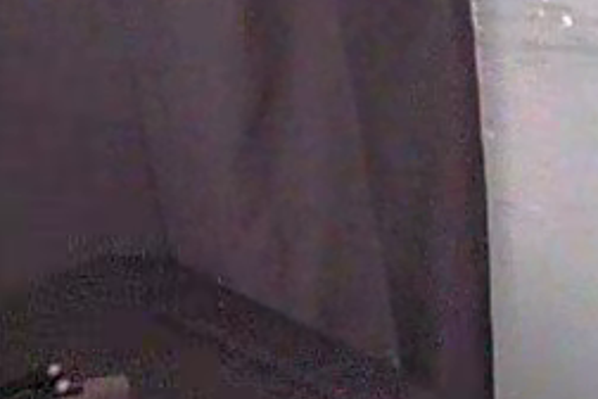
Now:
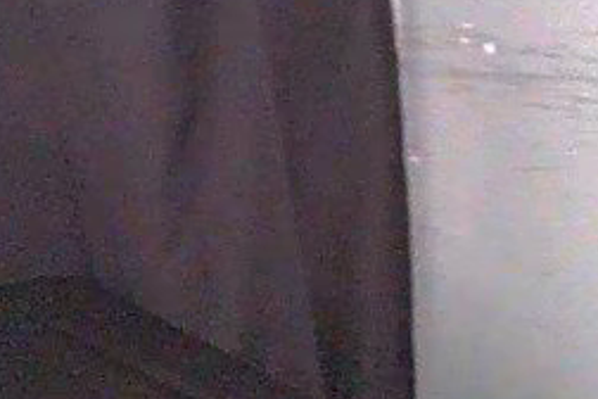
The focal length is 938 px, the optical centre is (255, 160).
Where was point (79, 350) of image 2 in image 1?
[164, 325]
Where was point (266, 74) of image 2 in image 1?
[341, 52]
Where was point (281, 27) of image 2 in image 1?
[354, 4]
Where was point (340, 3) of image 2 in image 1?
out of view
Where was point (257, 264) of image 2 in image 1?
[334, 241]
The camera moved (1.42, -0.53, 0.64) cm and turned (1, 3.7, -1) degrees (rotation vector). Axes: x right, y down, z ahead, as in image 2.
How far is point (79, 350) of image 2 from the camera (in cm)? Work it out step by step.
Same point in image 1: (164, 325)
Lens distortion: small
Without the rotation = (164, 325) rotated by (-1, -3.7, 1) degrees = (99, 341)
Shift in x = 99 - 79 = 20 px
Pixels from centre = 99 - 255 = -156 px
Depth = (focal length * move right - pixels from centre * move ahead) / shift = (938 * 1.42 - (-156) * 0.64) / 20 = (1331.96 - (-99.84)) / 20 = 1431.8 / 20 = 71.6 cm
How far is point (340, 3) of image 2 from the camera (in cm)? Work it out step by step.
Same point in image 1: out of view, so can't triangulate
Depth ≈ 83.9 cm
